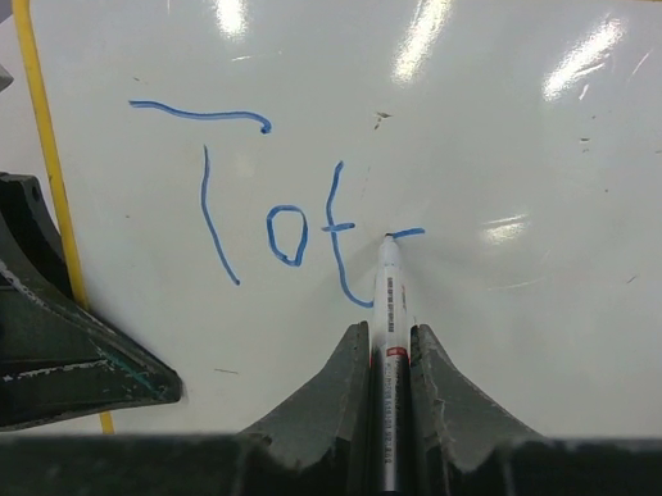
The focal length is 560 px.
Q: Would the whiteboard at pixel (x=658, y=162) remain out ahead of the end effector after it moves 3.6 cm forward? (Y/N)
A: Y.
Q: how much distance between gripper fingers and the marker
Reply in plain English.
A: Something like 5.9 cm.
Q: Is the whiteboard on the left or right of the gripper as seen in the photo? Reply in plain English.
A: The whiteboard? right.
